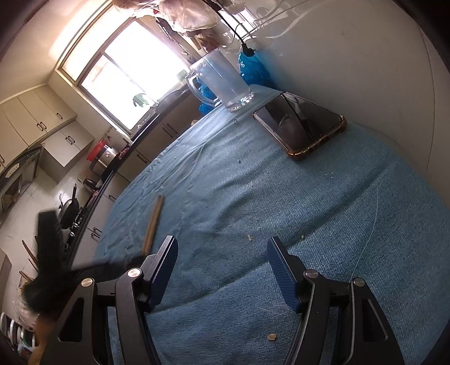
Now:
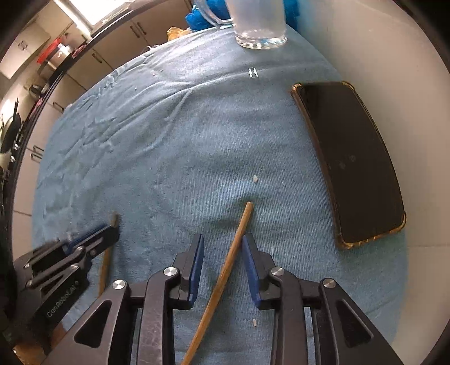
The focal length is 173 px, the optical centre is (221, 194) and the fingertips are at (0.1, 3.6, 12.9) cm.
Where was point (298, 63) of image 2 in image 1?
[259, 102]
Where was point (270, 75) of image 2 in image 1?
[244, 116]
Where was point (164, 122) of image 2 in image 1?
[192, 163]
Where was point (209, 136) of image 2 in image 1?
[215, 157]
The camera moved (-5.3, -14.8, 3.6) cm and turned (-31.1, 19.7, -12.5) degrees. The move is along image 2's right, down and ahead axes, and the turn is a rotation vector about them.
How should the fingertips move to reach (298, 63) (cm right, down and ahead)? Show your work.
Same point in image 1: (259, 102)
Lens distortion: too large to triangulate
Estimated depth ≈ 15.6 cm
Right of the camera ≈ 9.8 cm
Down from the camera ≈ -16.7 cm
From the fingertips = (right, down, depth) - fingertips = (9.8, -16.7, 15.6) - (0.1, 3.6, 12.9) = (9.7, -20.3, 2.7) cm
Would closing now pinch that exact spot? no
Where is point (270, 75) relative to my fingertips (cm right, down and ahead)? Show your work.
Same point in image 1: (244, 116)
Lens distortion: too large to triangulate
Estimated depth ≈ 15.9 cm
Right of the camera ≈ 5.7 cm
Down from the camera ≈ -13.8 cm
From the fingertips = (right, down, depth) - fingertips = (5.7, -13.8, 15.9) - (0.1, 3.6, 12.9) = (5.6, -17.4, 3.0) cm
Would closing now pinch that exact spot? no
